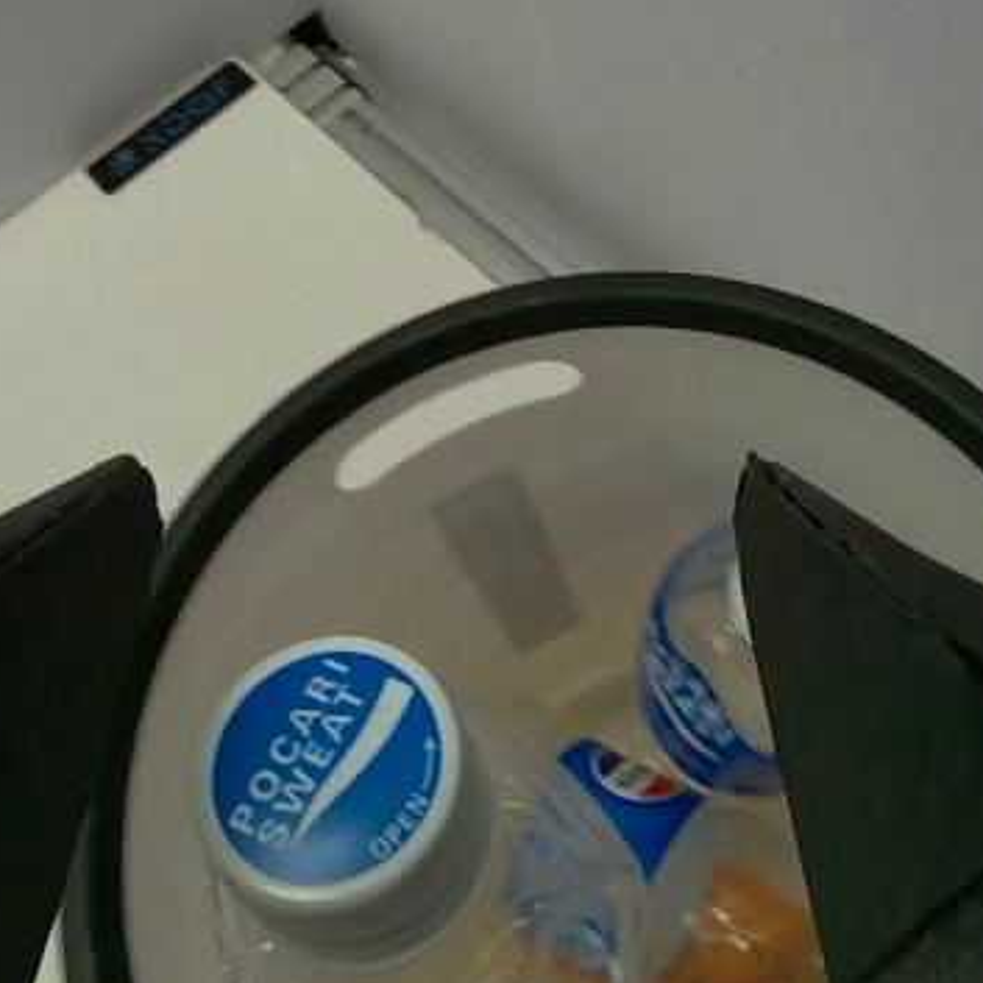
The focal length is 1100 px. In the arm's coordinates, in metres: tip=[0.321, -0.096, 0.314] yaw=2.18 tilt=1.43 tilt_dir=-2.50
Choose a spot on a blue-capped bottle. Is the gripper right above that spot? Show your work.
Blue-capped bottle: at (703, 705)
Going straight down, the gripper lands at: (664, 825)
Offset right in the image ≈ 0.026 m
Offset up in the image ≈ 0.002 m
Image right, in the arm's axes = (cos(yaw), sin(yaw)) = (cos(2.18), sin(2.18)) = (-0.572, 0.820)
Image up, in the arm's axes = (-sin(yaw), cos(yaw)) = (-0.820, -0.572)
Move = offset right × image right + offset up × image up = 0.026 × (-0.572, 0.820) + 0.002 × (-0.820, -0.572) = (-0.017, 0.020) m
Target = tip + move = (0.321, -0.096) + (-0.017, 0.020) = (0.304, -0.076) m
Length of the move = √((-0.017)² + 0.020²) = 0.026 m
Lined up (within 0.02 m)? 0.026 ≥ 0.02, so no
